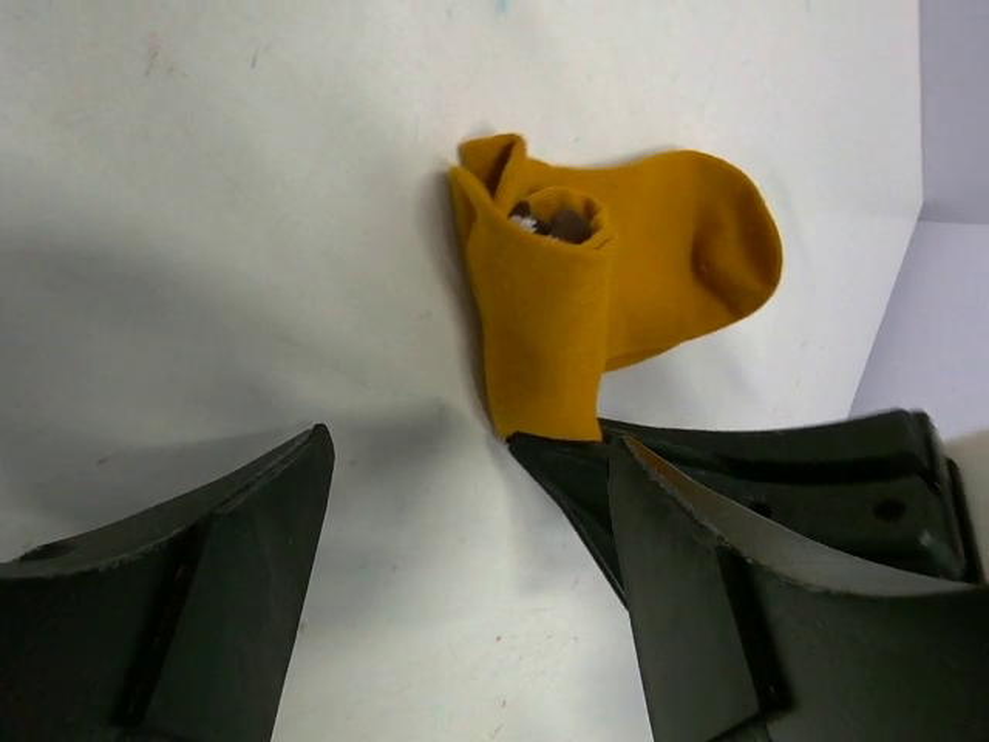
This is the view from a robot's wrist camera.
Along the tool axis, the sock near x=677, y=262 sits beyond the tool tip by 0.126 meters.
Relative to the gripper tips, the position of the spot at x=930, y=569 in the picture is lower.
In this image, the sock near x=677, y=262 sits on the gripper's right.
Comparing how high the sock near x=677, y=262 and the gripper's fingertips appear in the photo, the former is higher.
